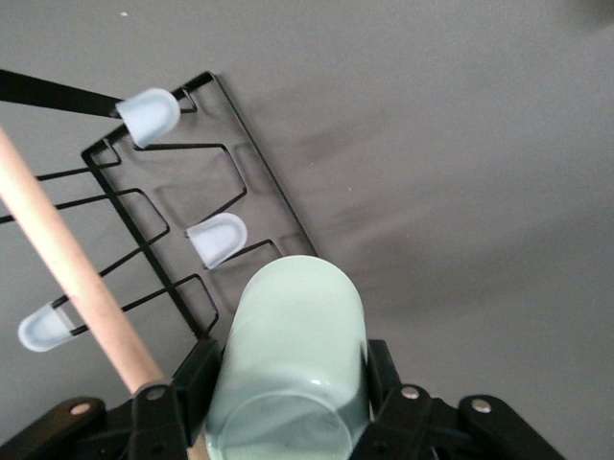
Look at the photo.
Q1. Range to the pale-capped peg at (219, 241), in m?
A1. 0.173

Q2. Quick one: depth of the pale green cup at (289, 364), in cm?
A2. 12.5

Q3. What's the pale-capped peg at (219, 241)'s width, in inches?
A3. 1.1

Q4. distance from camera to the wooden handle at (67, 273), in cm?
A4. 15.2

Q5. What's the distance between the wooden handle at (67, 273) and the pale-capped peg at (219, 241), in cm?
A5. 6.3

